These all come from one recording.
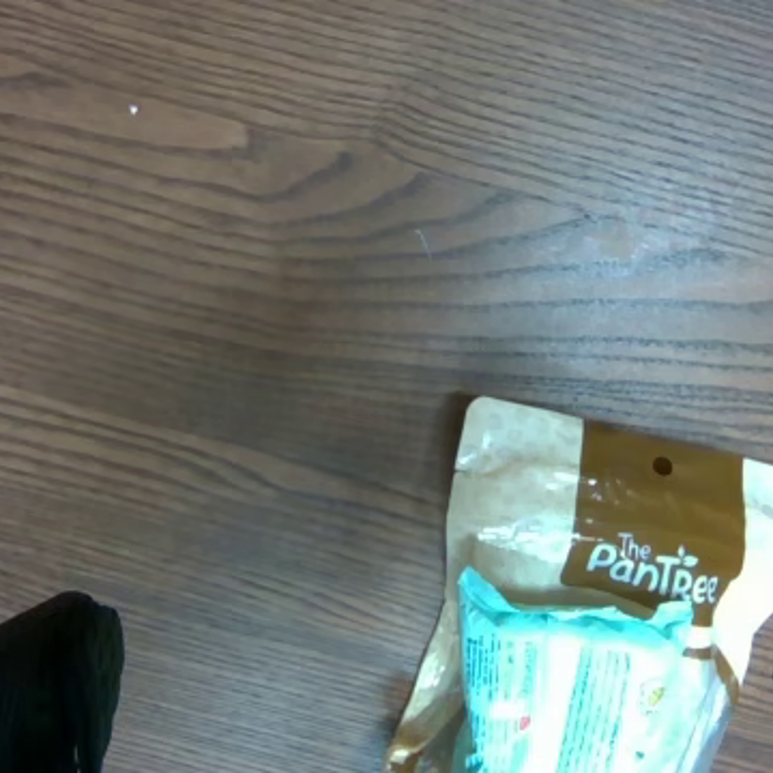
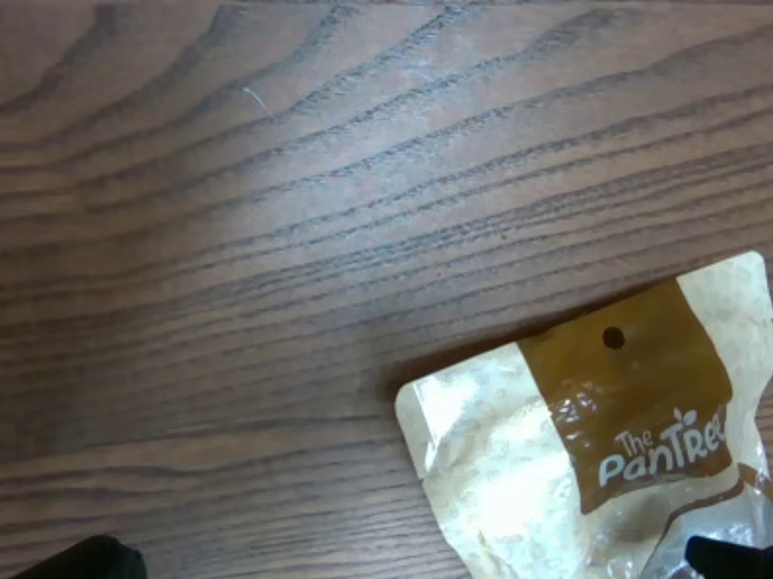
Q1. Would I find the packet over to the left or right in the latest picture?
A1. Right

